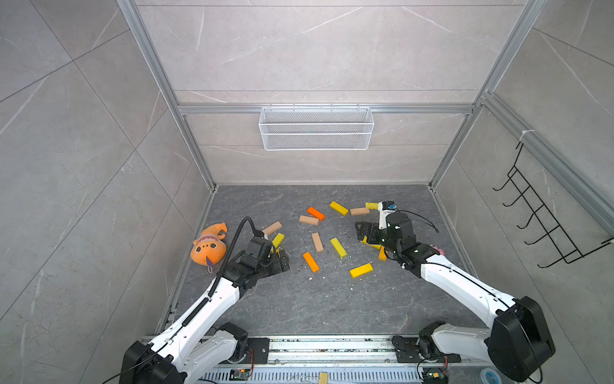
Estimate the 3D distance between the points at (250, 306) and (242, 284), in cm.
33.8
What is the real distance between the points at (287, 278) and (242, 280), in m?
0.386
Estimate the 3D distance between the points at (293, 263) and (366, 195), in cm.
51.4
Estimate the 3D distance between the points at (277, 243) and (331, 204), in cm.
32.5
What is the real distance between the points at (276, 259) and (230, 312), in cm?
29.8
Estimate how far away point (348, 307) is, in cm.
84.3
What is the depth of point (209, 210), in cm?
115.2
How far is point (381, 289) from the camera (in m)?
0.884
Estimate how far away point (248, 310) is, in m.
0.836
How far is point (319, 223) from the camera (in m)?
1.076
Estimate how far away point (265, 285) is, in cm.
89.6
